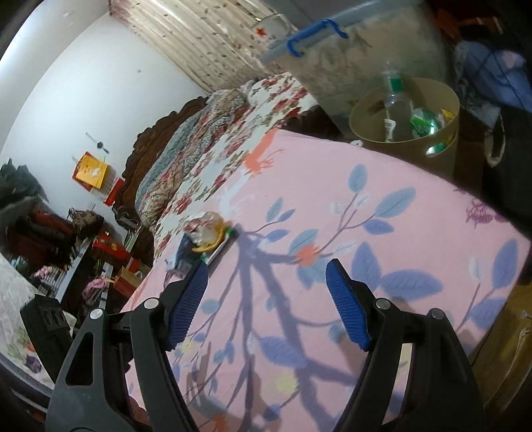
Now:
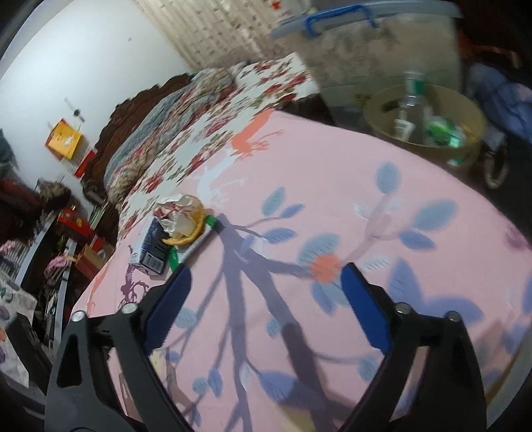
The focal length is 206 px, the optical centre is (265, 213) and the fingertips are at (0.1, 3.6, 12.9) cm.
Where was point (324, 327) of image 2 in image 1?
[304, 299]
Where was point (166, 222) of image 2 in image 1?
[194, 234]
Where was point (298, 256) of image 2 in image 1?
[289, 248]
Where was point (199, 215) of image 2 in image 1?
[220, 227]
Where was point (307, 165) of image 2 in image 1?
[299, 176]
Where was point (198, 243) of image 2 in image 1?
[219, 248]
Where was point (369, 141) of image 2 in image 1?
[346, 149]
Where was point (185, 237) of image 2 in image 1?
[210, 245]
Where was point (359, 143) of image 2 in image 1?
[338, 153]
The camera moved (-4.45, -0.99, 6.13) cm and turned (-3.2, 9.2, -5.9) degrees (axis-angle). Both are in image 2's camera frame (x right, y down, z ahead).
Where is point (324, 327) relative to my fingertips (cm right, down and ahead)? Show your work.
In image 1: (304, 299)
Lens distortion: too large to triangulate
Depth ≈ 13.4 cm
Right of the camera ≈ 4.4 cm
Down from the camera ≈ 8.7 cm
From the fingertips = (right, down, depth) − fingertips = (4.4, 8.7, 13.4) − (0.1, 3.6, 12.9) = (4.3, 5.1, 0.5) cm
Would closing now pinch that exact spot? no
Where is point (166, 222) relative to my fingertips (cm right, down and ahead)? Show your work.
In image 1: (194, 234)
Lens distortion: too large to triangulate
Depth ≈ 27.2 cm
Right of the camera ≈ -14.4 cm
Down from the camera ≈ 1.2 cm
From the fingertips = (right, down, depth) − fingertips = (-14.4, 1.2, 27.2) − (0.1, 3.6, 12.9) = (-14.5, -2.4, 14.3) cm
Would closing now pinch that exact spot? no
